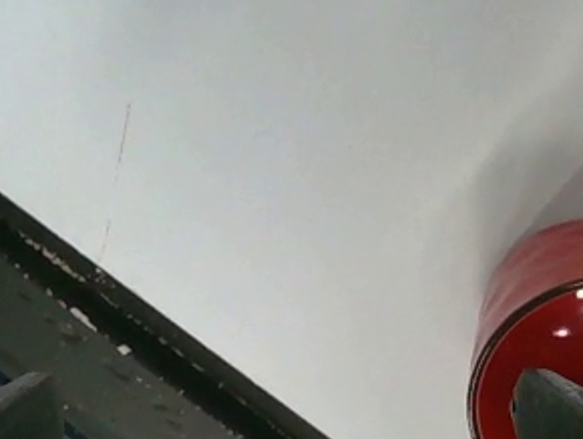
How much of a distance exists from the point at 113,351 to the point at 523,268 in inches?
7.81

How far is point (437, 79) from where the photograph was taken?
11.98 inches

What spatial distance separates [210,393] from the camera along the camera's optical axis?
0.372 meters

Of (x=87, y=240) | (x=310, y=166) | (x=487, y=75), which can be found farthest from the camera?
(x=87, y=240)

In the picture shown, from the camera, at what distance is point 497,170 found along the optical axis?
30.7 centimetres

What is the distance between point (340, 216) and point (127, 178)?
95 mm

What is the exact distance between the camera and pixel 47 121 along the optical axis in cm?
34.9

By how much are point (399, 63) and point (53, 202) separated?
0.165m

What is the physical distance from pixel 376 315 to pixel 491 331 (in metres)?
0.098

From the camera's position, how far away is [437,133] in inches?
12.17

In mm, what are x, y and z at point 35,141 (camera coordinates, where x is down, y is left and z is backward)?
(-34, 113, -353)

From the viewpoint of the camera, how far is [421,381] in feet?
1.105

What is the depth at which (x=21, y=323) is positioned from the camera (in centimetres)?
37.7

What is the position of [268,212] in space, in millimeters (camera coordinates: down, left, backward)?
(-2, 10, -334)

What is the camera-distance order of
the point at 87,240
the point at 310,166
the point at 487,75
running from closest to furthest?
the point at 487,75 < the point at 310,166 < the point at 87,240

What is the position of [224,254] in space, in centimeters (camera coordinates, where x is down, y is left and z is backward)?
(1.6, 2.9, -34.4)

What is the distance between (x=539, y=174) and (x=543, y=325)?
2.37 inches

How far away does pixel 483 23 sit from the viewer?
0.295 metres

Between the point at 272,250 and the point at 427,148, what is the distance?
0.078 m

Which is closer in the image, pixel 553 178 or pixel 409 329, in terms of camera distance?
pixel 553 178

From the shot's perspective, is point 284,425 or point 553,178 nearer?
point 553,178

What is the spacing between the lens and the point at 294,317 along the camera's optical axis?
0.344m

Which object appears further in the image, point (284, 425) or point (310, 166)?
point (284, 425)
